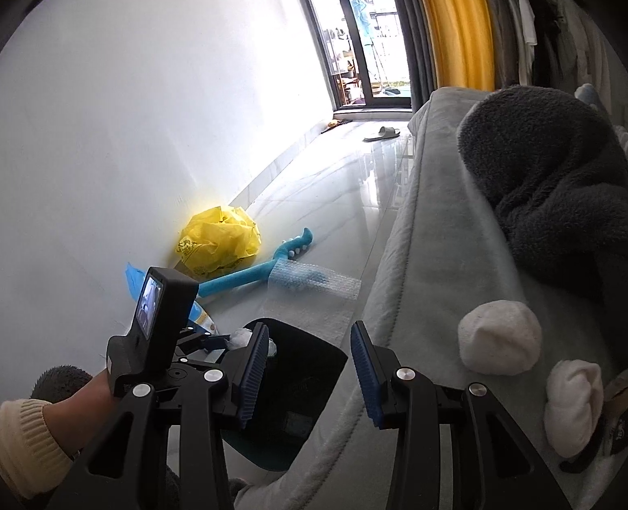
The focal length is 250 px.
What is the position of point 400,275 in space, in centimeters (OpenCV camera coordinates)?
(8.6, 2.0, 23.7)

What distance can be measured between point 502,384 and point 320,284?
664mm

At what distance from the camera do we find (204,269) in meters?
0.90

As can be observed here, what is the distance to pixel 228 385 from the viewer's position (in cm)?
7.1

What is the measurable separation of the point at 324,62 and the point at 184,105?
145.6 centimetres

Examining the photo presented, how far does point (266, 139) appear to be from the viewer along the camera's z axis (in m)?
1.31

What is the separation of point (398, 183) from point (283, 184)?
62.7 cm

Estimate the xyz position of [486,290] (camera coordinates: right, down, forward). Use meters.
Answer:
(0.158, 0.031, 0.187)

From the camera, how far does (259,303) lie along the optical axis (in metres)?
0.82

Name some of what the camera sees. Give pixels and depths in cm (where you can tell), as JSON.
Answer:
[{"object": "bin", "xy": [305, 378], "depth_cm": 57.9}, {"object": "dark fleece", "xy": [554, 192]}]

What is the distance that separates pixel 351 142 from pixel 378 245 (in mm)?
995

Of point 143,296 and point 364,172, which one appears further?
point 364,172

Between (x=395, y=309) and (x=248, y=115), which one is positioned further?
(x=248, y=115)

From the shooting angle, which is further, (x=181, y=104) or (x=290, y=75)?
(x=290, y=75)

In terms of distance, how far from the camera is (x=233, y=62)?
954mm

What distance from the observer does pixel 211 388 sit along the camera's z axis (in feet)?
0.21

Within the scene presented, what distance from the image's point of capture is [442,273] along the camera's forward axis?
8.56 inches

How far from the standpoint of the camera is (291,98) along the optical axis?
1433mm
